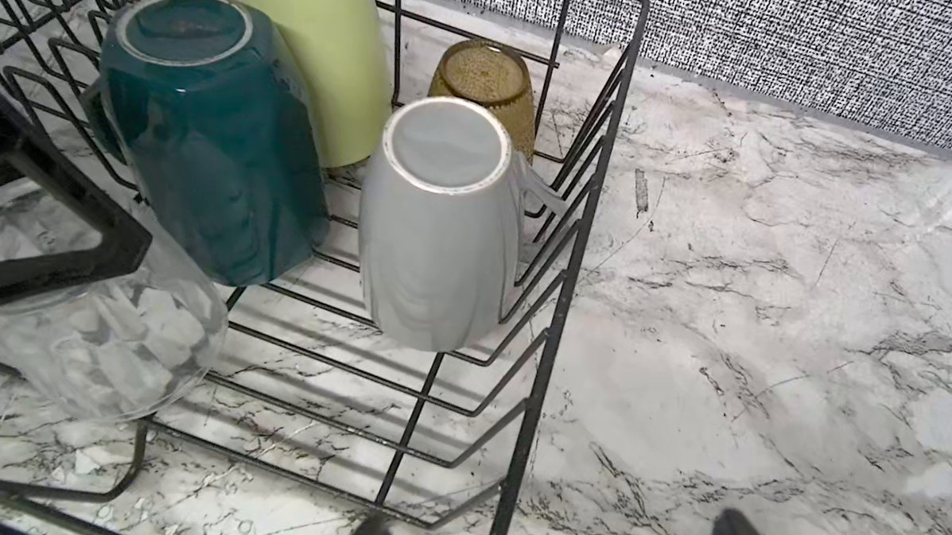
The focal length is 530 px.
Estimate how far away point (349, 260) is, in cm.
32.7
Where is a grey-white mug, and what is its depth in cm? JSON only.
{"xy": [448, 188], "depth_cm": 20.7}
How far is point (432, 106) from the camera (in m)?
0.229
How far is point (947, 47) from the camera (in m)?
0.476
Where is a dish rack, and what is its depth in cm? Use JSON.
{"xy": [24, 15], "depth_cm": 38.3}
